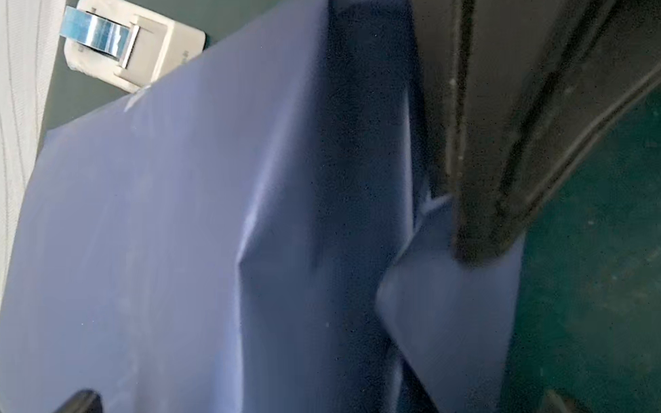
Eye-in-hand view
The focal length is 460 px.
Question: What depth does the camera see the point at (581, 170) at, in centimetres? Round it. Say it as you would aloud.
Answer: fourteen centimetres

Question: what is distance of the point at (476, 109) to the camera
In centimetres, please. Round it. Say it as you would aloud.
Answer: eight centimetres

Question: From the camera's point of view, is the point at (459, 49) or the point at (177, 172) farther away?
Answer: the point at (177, 172)

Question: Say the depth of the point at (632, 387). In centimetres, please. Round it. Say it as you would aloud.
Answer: twelve centimetres

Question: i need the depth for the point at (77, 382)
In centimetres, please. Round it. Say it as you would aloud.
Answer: fifteen centimetres

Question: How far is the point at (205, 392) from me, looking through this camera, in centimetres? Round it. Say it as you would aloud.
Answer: ten centimetres

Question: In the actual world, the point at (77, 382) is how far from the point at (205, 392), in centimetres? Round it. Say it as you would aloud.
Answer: eight centimetres

